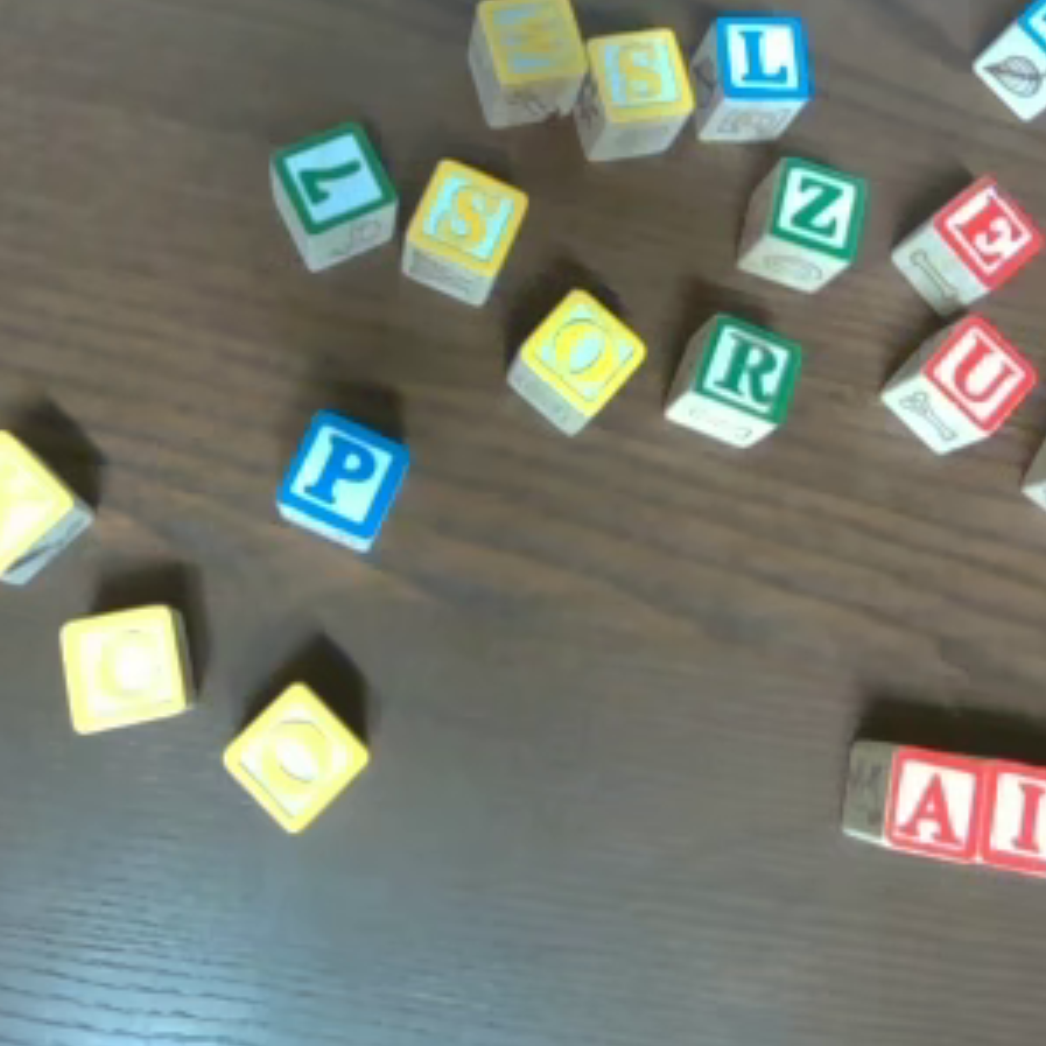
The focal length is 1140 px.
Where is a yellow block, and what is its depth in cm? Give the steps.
Position in the image: (295, 760)
Endpoints: (256, 798), (335, 719)
Apparent span = sqrt((335 - 256)**2 + (798 - 719)**2) = 112 px
Actual span ~ 3.0 cm
Depth = focal length * actual span / apparent span = 1140 * 3.0 / 112 = 30.5 cm
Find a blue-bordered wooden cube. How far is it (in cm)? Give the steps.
Position in the image: (348, 467)
Endpoints: (318, 535), (366, 430)
Apparent span = sqrt((366 - 318)**2 + (535 - 430)**2) = 115 px
Actual span ~ 3.3 cm
Depth = focal length * actual span / apparent span = 1140 * 3.3 / 115 = 32.7 cm
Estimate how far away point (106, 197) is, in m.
0.364
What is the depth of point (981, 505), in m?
0.386
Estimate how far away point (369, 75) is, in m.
0.385
